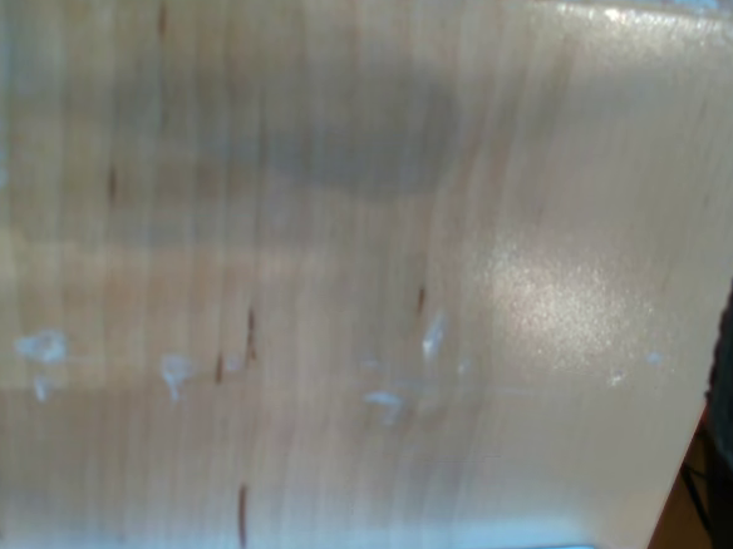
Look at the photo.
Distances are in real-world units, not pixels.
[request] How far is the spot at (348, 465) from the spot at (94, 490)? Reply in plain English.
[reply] approx 44 mm
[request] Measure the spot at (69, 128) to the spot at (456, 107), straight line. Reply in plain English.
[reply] About 53 mm, straight-line.
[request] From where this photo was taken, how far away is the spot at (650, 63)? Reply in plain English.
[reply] Roughly 113 mm from the viewpoint.
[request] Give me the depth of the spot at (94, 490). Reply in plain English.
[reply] Approximately 132 mm.
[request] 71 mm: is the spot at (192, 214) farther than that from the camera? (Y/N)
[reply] Y
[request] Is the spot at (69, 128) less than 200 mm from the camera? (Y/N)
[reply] Y
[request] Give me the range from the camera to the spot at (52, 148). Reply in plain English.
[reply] Somewhere near 103 mm.
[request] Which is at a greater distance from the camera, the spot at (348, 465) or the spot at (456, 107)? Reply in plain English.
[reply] It would be the spot at (348, 465).
